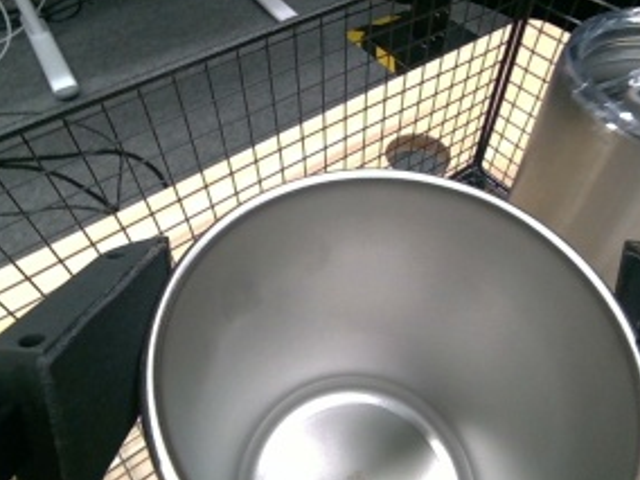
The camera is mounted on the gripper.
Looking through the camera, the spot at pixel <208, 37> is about 1.66 m away.
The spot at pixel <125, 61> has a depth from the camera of 1.58 m.
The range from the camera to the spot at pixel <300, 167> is 0.37 m.
